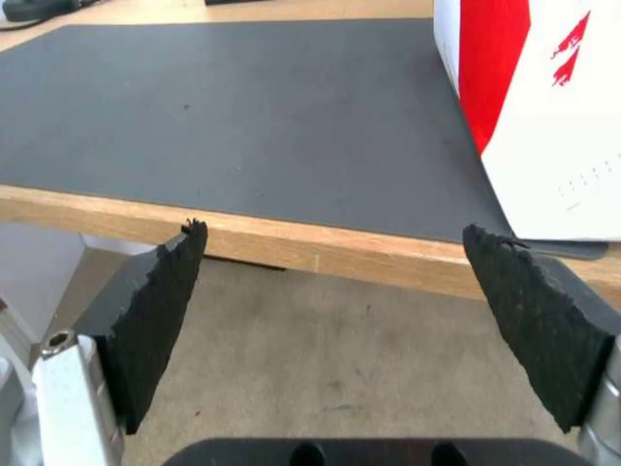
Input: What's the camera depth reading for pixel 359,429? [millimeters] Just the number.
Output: 887
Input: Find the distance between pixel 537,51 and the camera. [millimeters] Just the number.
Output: 177
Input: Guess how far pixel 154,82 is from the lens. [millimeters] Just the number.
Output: 439
